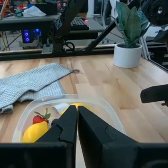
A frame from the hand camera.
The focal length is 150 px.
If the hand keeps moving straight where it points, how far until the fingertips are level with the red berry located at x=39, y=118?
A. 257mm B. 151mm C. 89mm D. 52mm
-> B
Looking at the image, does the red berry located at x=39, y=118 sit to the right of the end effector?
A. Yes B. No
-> B
